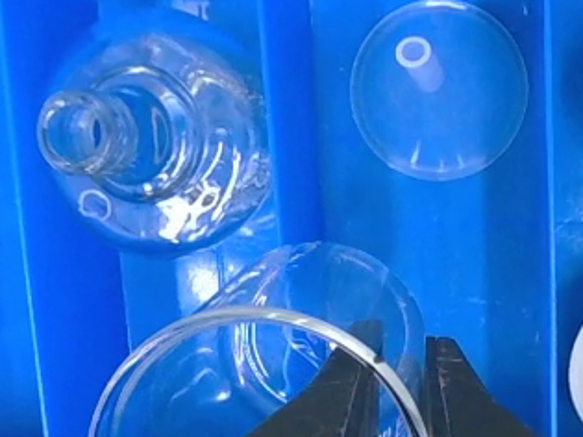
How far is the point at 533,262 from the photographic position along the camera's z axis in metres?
0.257

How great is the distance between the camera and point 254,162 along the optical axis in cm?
23.8

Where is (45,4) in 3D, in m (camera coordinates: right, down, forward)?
(-0.079, -0.070, 0.259)

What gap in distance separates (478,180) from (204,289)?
0.374 ft

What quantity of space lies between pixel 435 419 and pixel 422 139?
182 millimetres

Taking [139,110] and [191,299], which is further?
[191,299]

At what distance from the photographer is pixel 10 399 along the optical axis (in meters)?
0.318

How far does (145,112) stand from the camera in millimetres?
217

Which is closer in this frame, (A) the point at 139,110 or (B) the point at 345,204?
(A) the point at 139,110

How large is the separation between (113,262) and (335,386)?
0.653ft

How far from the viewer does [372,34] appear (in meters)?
0.265

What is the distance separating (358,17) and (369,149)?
0.047 m

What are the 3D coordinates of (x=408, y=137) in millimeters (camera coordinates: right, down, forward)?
(43, -29, 265)

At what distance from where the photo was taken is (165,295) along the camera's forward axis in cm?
29.6

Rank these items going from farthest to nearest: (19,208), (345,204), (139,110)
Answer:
(345,204) > (19,208) > (139,110)

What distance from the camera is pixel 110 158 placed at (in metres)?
0.213

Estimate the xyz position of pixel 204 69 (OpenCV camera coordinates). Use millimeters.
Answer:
(-25, -45, 229)

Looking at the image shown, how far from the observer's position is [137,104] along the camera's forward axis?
21.6 centimetres

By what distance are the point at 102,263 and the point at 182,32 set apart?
9.7 centimetres

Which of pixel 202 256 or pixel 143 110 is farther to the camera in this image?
pixel 202 256

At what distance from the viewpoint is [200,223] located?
241 millimetres

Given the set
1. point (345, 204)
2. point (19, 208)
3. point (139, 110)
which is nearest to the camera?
point (139, 110)

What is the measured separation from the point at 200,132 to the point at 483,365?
134 mm
